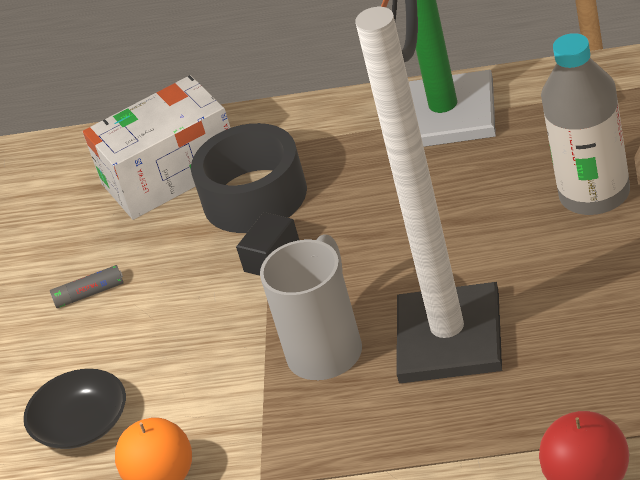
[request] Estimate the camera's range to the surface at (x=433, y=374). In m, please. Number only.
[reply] 1.7
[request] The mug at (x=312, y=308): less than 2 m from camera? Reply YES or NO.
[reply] YES.
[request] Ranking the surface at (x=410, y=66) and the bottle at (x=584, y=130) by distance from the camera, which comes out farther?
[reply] surface at (x=410, y=66)
